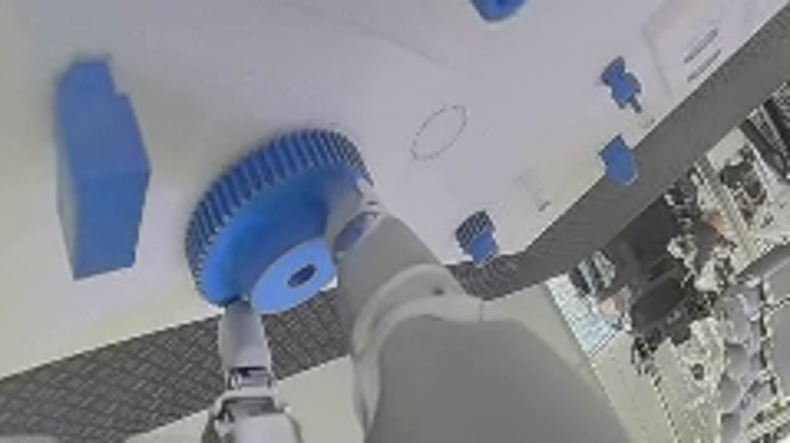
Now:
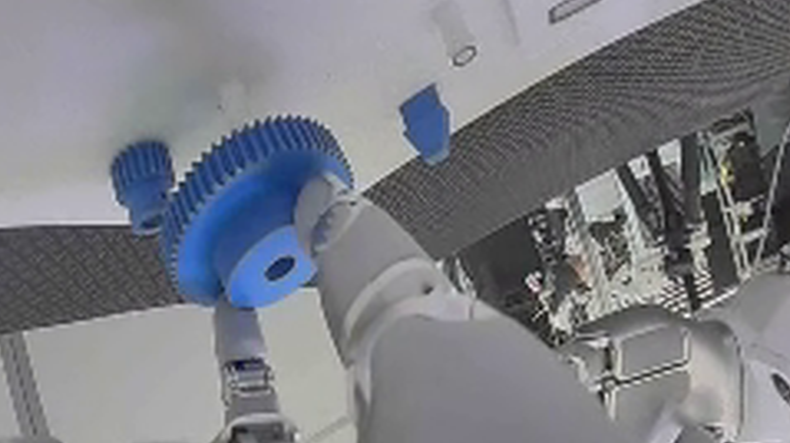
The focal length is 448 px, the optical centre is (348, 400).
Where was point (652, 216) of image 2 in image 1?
[778, 158]
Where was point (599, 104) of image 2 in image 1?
[719, 96]
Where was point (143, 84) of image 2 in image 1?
[493, 180]
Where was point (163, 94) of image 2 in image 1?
[498, 183]
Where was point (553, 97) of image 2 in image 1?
[687, 107]
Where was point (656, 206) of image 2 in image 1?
[778, 148]
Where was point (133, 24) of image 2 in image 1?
[503, 152]
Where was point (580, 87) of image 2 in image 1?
[704, 94]
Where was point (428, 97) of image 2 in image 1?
[619, 144]
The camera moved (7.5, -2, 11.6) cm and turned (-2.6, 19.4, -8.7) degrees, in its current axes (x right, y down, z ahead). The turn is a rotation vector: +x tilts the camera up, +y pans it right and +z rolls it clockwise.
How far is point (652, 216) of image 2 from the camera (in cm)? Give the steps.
Same point in image 1: (778, 158)
Lens distortion: too large to triangulate
Estimated depth ≈ 58.9 cm
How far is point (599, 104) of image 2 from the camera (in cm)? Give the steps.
Same point in image 1: (719, 96)
Lens distortion: too large to triangulate
Estimated depth ≈ 27.5 cm
